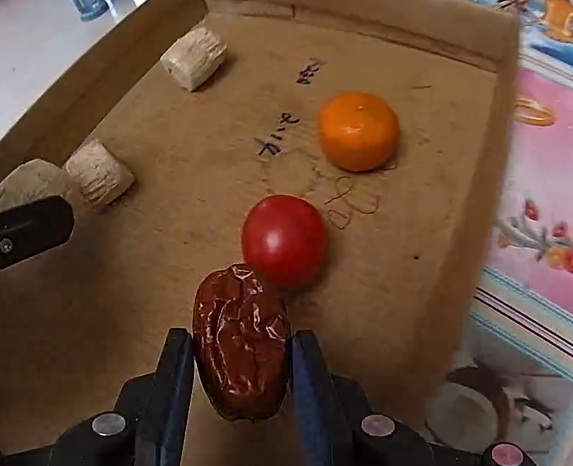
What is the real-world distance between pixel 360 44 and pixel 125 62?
0.444ft

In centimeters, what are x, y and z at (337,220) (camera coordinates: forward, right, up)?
(17.0, 2.0, 0.5)

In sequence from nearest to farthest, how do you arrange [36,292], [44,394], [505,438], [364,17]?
[505,438] → [44,394] → [36,292] → [364,17]

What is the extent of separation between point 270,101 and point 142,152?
2.70 inches

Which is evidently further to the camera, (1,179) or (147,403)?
(1,179)

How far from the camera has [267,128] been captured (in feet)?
0.65

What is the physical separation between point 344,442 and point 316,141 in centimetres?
14.1

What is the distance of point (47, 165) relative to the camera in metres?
0.16

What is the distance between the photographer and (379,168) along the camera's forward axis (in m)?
0.18

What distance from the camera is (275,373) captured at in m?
0.11

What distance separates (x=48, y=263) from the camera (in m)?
0.18

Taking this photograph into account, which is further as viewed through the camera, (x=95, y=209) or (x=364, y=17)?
(x=364, y=17)

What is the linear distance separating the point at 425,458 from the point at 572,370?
3.99 inches

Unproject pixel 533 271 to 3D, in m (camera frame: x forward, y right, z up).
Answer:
(0.151, 0.098, -0.015)

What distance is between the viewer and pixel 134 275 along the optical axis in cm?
16.8

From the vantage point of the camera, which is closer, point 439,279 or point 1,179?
point 439,279

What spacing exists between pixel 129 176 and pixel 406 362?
0.455 ft

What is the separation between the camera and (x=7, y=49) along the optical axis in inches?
74.71

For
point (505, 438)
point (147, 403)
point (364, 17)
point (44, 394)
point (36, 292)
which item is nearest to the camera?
point (147, 403)

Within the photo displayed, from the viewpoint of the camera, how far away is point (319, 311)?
15.2 cm

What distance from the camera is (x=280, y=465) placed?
0.415 feet

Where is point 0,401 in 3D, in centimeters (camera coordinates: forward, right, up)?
(14.6, -12.0, -7.4)
